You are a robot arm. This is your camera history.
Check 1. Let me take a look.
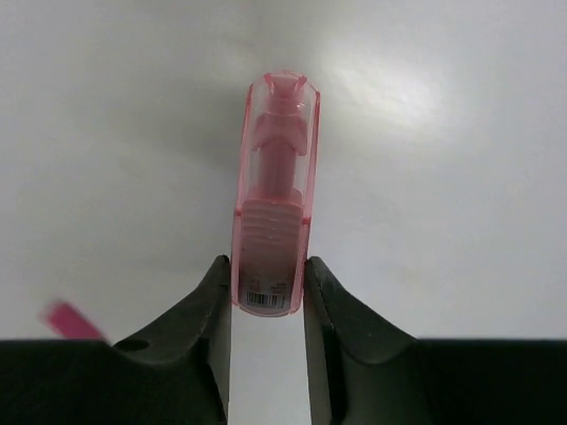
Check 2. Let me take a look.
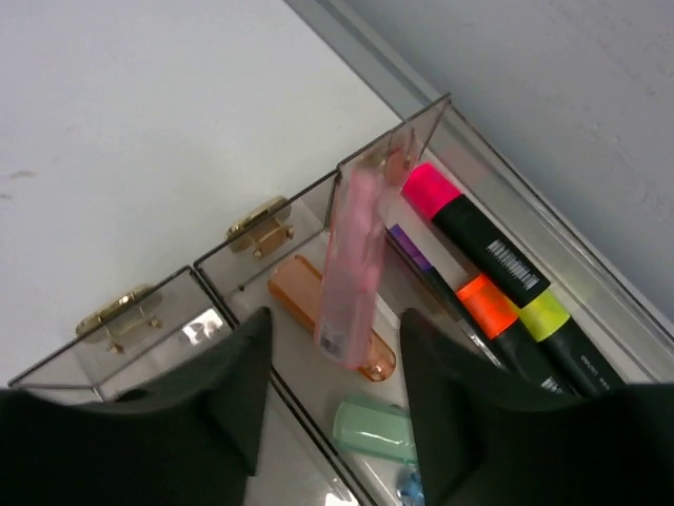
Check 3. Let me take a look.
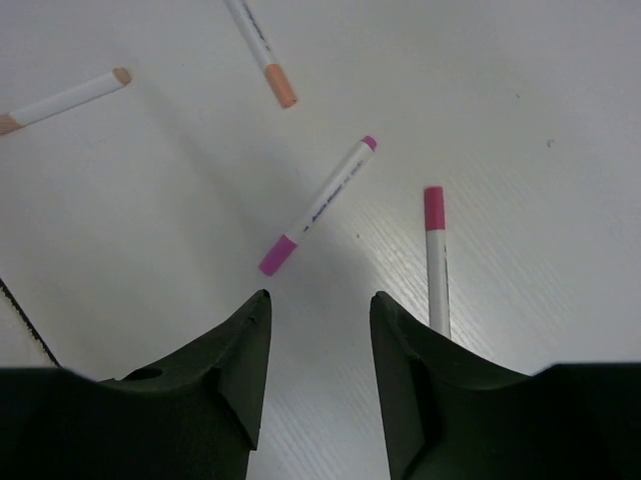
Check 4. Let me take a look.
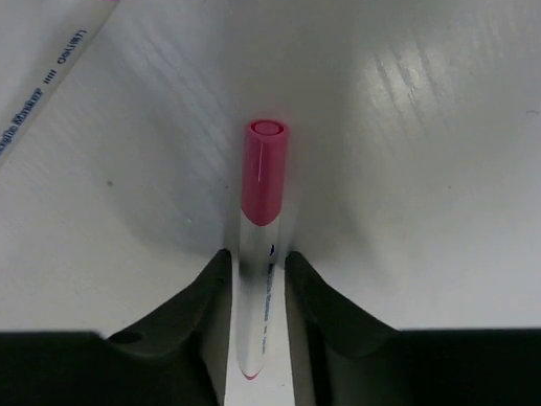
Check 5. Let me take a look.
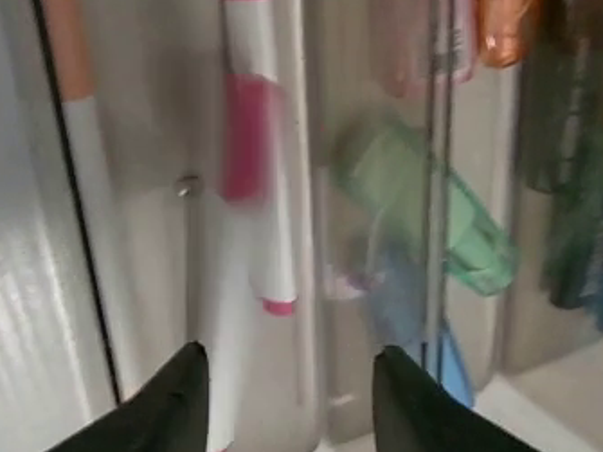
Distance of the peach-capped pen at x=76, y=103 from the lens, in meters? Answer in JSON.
{"estimate_m": 0.171}

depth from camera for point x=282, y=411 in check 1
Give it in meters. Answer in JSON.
{"estimate_m": 0.239}

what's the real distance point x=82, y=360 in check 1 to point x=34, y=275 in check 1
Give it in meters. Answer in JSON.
{"estimate_m": 0.198}

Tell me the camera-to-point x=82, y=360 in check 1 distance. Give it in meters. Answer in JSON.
{"estimate_m": 0.034}

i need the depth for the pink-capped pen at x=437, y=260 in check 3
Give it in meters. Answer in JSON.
{"estimate_m": 0.271}

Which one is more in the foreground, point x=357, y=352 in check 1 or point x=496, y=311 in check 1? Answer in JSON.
{"estimate": "point x=357, y=352 in check 1"}

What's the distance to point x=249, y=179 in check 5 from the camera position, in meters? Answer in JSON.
{"estimate_m": 0.204}

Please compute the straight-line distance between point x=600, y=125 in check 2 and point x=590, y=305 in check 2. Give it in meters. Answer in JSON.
{"estimate_m": 0.116}

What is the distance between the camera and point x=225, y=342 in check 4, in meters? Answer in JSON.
{"estimate_m": 0.118}

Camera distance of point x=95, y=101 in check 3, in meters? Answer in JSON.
{"estimate_m": 0.298}

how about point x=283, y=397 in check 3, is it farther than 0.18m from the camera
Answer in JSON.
{"estimate": true}

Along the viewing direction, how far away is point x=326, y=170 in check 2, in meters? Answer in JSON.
{"estimate_m": 0.270}

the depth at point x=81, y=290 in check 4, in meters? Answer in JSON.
{"estimate_m": 0.169}

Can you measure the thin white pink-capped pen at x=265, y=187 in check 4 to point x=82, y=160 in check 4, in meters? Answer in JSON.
{"estimate_m": 0.059}

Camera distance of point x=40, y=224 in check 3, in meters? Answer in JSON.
{"estimate_m": 0.296}

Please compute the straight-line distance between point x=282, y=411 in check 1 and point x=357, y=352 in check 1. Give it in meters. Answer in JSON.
{"estimate_m": 0.198}

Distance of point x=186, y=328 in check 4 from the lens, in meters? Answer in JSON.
{"estimate_m": 0.079}

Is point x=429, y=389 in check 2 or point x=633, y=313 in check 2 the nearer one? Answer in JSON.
{"estimate": "point x=429, y=389 in check 2"}

